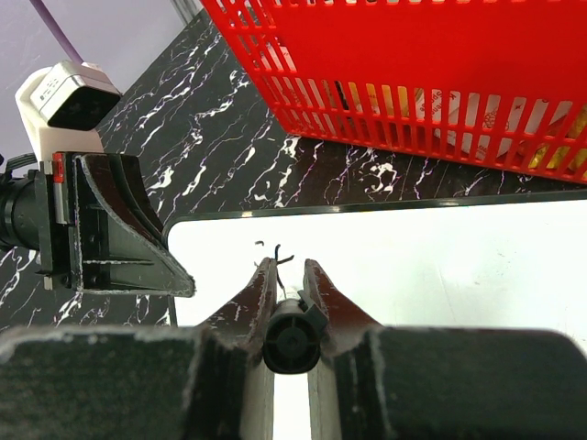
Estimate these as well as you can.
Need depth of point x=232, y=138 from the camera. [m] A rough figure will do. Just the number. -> 0.51
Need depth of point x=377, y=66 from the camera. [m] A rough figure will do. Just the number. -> 0.30
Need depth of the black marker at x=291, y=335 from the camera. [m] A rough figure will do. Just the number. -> 0.08
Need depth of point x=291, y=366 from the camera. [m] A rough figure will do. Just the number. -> 0.08
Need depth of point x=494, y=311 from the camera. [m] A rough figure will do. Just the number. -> 0.20
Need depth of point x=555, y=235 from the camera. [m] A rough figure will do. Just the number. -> 0.19
